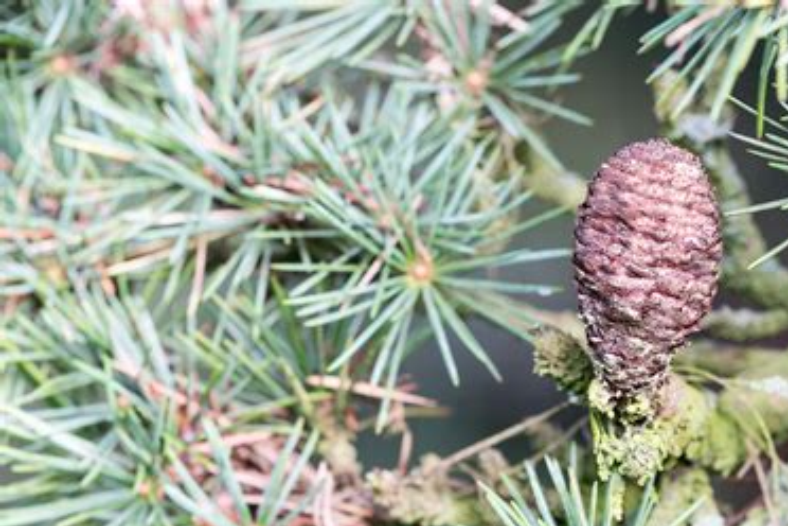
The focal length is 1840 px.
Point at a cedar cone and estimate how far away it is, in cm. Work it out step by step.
Position in the image: (645, 261)
Edge pixels: (628, 397), (659, 141)
Span in pixels = sqrt((659 - 628)**2 + (397 - 141)**2) = 258 px
Physical span ~ 5.1 cm
Depth = focal length * physical span / span in pixels = 1840 * 5.1 / 258 = 36.4 cm
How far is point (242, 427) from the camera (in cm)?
46.9
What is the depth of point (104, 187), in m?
0.476
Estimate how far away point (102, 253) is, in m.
0.470
